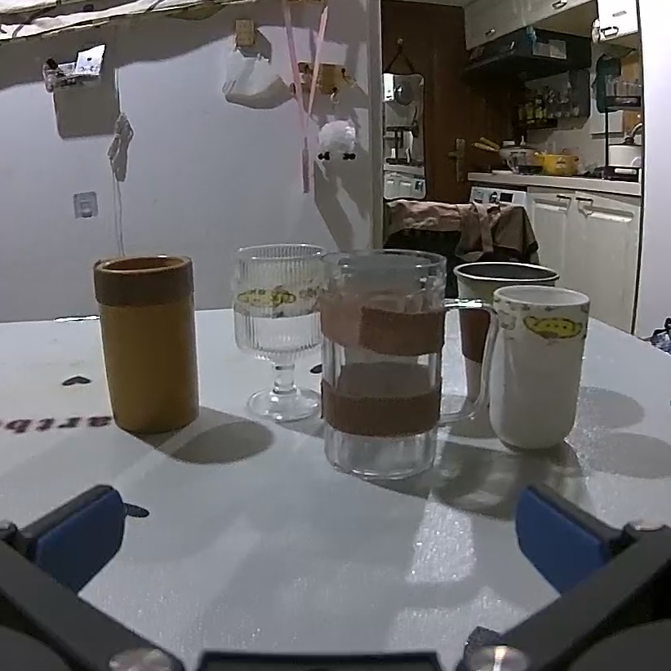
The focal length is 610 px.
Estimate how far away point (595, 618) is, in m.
0.06
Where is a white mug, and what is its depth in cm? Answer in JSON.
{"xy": [536, 345], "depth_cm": 34.5}
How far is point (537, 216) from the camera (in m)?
2.56
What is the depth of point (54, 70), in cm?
111.8
